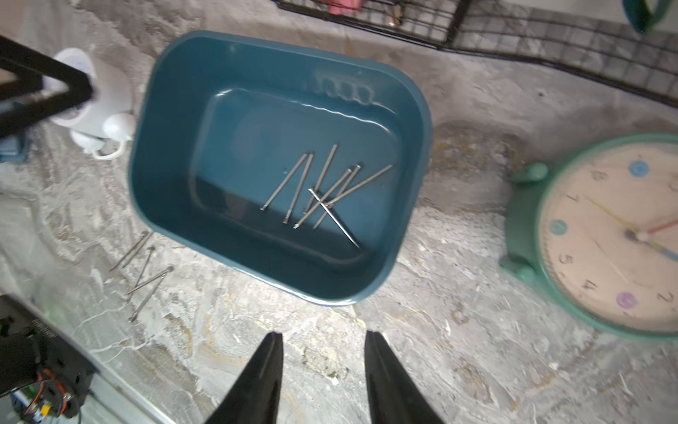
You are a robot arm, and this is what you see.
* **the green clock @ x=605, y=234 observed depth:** 163 millimeters
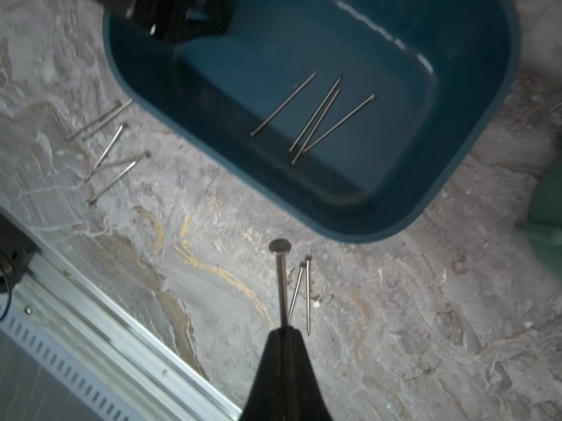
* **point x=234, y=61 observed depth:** 215 millimeters
